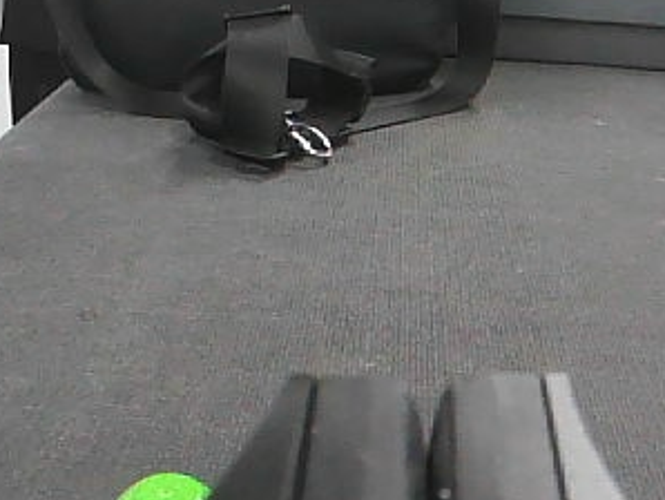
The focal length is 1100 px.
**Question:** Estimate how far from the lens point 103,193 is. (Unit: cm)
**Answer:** 62.8

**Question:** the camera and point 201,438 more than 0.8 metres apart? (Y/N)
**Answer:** N

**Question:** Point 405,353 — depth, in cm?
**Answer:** 46.5

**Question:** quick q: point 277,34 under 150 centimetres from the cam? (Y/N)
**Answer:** Y

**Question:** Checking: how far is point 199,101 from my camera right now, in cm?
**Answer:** 68.4

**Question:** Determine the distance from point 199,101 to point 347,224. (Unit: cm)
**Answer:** 15.1

